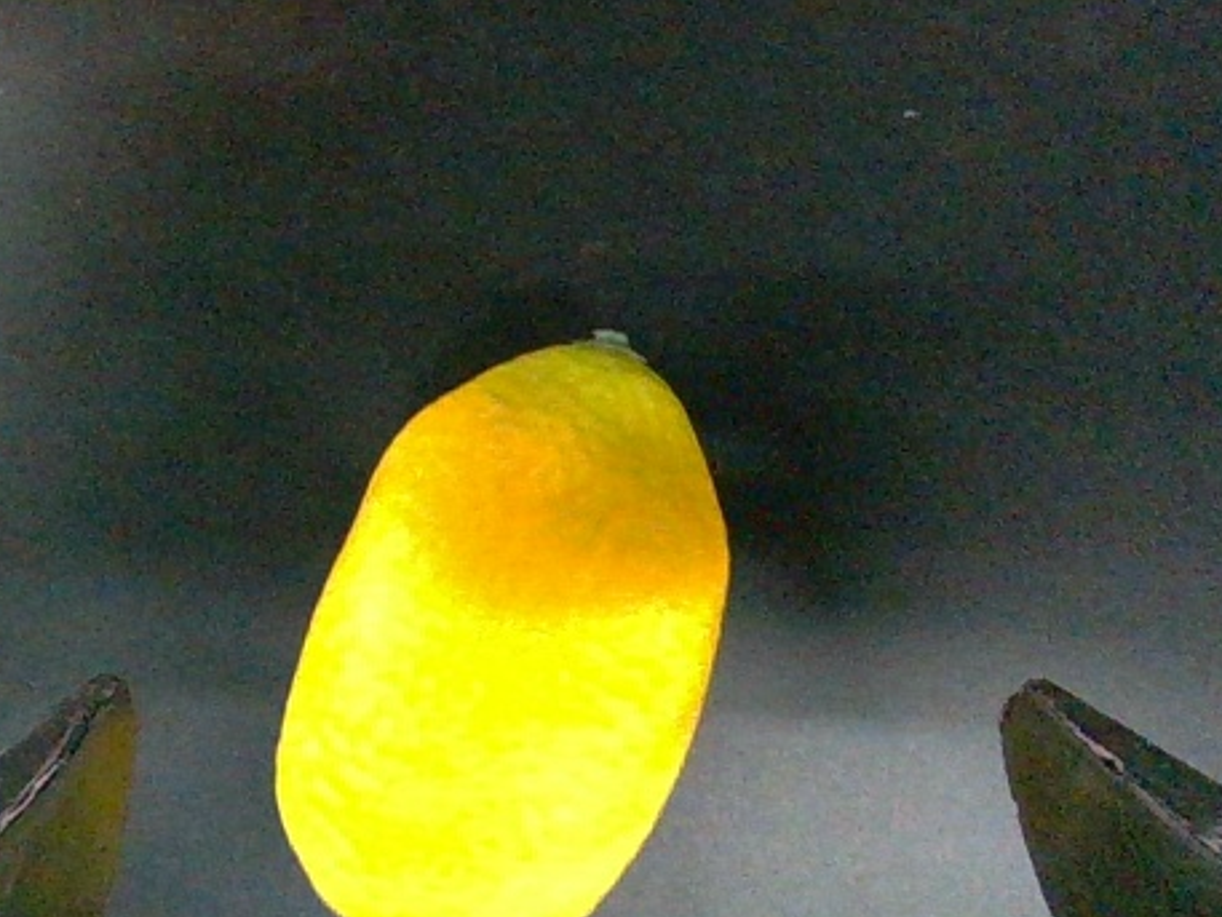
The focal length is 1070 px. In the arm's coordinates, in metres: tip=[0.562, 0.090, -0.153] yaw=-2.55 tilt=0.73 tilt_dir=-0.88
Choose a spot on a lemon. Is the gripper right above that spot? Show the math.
Lemon: pixel (506, 659)
Where the gripper would land: (555, 716)
Gap right in the picture ≈ -0.006 m
Gap up in the picture ≈ 0.006 m
Picture right, in the arm's axes = (cos(yaw), sin(yaw)) = (cos(-2.55), sin(-2.55)) = (-0.830, -0.558)
Picture up, in the arm's axes = (-sin(yaw), cos(yaw)) = (0.558, -0.830)
Move = gap right × picture right + gap up × picture up = -0.006 × (-0.830, -0.558) + 0.006 × (0.558, -0.830) = (0.008, -0.002) m
Target = tip + move = (0.562, 0.090) + (0.008, -0.002) = (0.570, 0.088) m
Length of the move = √(0.008² + (-0.002)²) = 0.008 m
Lined up (within 0.02 m)? 0.008 < 0.02, so yes
